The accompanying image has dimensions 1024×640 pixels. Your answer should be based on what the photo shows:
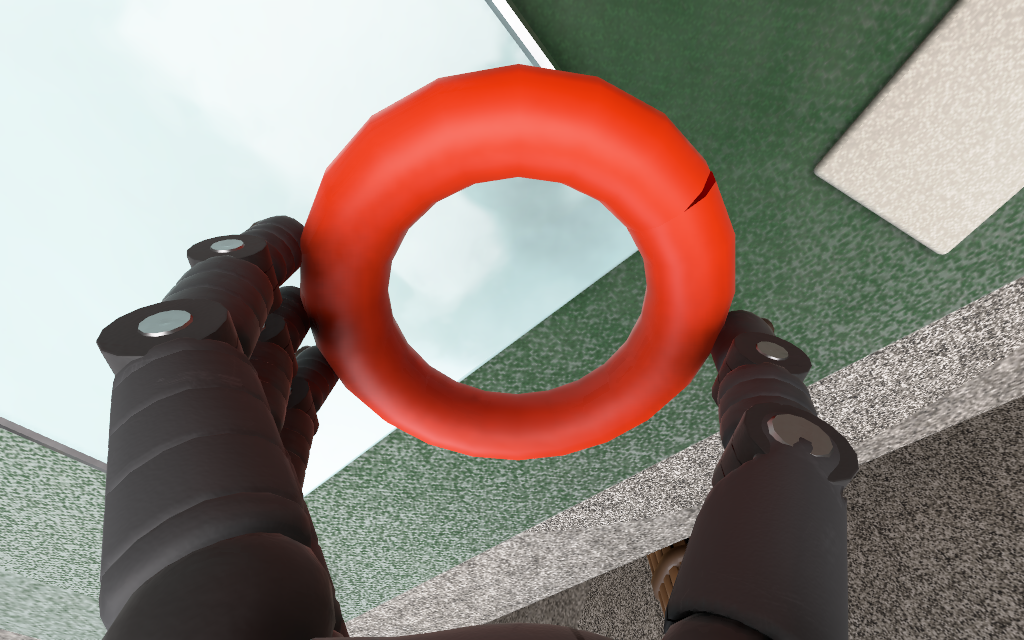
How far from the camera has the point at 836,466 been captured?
7.9cm

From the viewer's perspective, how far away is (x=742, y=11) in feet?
0.719

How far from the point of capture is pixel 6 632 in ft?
2.098

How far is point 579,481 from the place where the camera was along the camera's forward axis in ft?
1.430

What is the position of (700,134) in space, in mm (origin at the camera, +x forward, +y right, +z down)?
(252, 116, -114)

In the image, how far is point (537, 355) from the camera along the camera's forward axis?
34.3cm

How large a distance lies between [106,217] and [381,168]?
0.288 m

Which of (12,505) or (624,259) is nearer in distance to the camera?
(624,259)

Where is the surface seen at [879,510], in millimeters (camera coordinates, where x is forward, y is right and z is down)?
(1452, 1304, 676)

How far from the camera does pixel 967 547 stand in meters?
1.258

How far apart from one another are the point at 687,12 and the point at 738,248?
15.2 centimetres

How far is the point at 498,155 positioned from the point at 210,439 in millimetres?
79

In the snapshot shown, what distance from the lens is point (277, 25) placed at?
212mm

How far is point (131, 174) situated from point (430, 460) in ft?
1.054

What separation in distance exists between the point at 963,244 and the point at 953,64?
13.5 cm

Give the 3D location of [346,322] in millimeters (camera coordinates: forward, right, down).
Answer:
(122, -49, 1)

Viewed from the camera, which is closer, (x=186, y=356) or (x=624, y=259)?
(x=186, y=356)

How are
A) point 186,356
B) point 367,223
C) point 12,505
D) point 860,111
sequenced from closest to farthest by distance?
point 186,356 < point 367,223 < point 860,111 < point 12,505

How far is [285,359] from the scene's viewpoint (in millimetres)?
105

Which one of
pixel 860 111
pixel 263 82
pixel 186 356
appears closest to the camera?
pixel 186 356

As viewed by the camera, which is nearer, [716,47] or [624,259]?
[716,47]

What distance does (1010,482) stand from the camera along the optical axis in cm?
128.2

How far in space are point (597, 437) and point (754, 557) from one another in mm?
87
